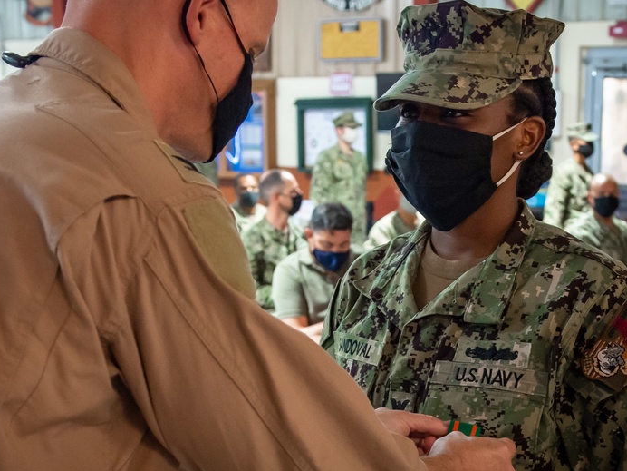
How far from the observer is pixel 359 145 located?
881 centimetres

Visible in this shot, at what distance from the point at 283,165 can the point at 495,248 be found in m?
7.61

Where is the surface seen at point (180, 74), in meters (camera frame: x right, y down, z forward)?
(-0.18, -0.22, 1.13)

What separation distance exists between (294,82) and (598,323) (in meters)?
7.77

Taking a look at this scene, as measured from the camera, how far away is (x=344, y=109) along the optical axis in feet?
28.8

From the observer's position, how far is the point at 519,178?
1843 mm

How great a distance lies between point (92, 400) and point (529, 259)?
3.37 feet

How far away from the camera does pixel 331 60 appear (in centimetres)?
885

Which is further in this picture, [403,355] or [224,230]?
[403,355]

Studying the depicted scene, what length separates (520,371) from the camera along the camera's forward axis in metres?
1.58

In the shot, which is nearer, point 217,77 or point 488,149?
point 217,77

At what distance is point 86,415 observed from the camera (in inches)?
38.3

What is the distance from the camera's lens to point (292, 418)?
101cm

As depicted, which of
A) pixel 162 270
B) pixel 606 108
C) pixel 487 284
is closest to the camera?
pixel 162 270

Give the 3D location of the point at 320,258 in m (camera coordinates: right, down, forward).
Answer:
(0.03, 0.12, 4.50)

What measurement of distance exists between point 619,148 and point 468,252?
6482 millimetres

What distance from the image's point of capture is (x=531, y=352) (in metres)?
1.58

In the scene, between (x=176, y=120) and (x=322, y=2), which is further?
(x=322, y=2)

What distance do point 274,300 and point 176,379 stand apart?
3577 mm

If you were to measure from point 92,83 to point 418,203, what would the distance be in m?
0.90

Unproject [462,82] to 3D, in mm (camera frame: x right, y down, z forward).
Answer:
(295, -304, 1690)

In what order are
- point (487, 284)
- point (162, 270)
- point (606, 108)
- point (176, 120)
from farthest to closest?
point (606, 108), point (487, 284), point (176, 120), point (162, 270)

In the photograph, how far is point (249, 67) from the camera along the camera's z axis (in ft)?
4.03
